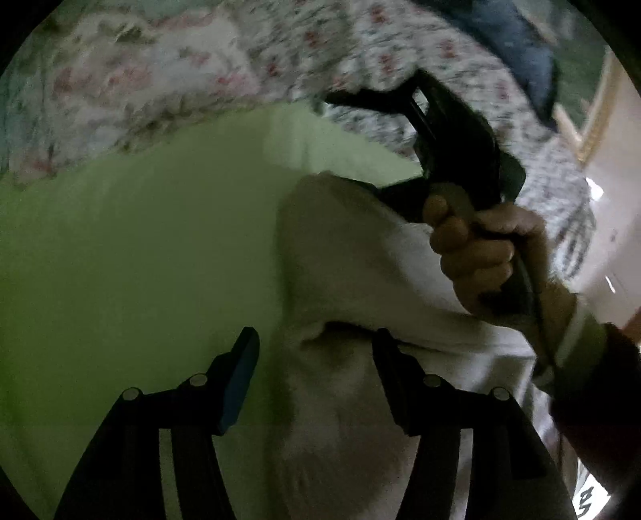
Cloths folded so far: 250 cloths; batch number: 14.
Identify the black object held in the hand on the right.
It is a black hand-held gripper device with a grip handle.

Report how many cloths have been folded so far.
250 cloths

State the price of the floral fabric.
Can't tell from the photo.

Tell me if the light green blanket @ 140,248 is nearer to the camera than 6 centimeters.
no

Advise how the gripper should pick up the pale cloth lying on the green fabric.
Pinch a raised fold and lift gently.

